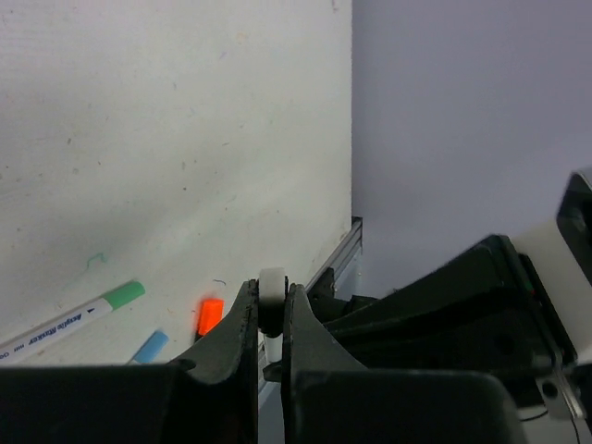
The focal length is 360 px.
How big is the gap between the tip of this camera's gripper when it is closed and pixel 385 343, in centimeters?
6.4

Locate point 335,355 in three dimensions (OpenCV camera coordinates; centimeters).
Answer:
(0.7, 2.8, 7.8)

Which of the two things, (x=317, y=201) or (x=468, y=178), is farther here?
(x=468, y=178)

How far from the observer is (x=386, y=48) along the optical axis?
0.67m

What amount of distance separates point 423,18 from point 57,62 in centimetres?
60.7

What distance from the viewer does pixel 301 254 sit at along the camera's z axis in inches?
22.64

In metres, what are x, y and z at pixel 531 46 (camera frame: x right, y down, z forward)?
(0.371, -0.288, 0.577)

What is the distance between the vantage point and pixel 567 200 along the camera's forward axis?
14.1 cm

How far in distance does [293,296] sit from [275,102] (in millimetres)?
363

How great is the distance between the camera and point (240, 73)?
37.0 cm

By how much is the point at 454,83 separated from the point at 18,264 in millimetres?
679

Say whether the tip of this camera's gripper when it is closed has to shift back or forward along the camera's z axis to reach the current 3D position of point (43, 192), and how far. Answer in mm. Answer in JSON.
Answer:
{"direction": "forward", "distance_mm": 65}

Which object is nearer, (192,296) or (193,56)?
(193,56)

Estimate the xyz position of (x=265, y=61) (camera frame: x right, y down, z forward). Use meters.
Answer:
(-0.041, -0.186, 0.408)

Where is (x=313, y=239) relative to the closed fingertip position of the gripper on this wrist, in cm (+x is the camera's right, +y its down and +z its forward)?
(2.7, 0.0, 46.3)

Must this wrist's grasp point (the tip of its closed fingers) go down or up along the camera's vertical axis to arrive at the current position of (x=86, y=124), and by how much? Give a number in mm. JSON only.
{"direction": "up", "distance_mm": 90}

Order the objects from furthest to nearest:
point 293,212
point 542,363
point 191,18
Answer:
point 293,212, point 191,18, point 542,363

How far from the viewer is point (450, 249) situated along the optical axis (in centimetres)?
77.3

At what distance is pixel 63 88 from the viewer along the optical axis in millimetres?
216

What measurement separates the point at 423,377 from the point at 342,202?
699 millimetres

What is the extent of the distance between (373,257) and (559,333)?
0.72 m

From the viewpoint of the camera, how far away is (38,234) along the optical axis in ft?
0.70

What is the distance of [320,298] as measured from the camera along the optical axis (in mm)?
610

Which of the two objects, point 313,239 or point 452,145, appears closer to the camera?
point 313,239

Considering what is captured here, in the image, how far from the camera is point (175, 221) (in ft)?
1.03

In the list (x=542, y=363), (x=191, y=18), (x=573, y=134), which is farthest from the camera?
(x=573, y=134)

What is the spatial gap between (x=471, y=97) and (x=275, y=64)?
400 mm
